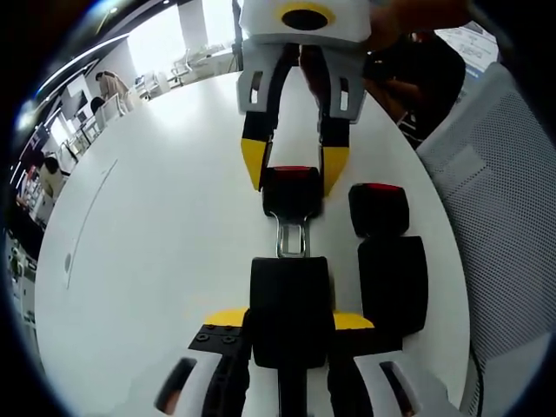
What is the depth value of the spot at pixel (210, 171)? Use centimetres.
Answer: 19.2 cm.
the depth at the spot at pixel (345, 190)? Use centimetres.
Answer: 17.2 cm.
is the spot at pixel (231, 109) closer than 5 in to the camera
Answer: No.
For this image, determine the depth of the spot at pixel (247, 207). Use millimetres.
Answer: 166 mm.
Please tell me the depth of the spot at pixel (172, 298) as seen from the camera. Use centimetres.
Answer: 12.5 cm.
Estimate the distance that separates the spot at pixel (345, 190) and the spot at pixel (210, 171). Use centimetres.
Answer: 14.7 cm.
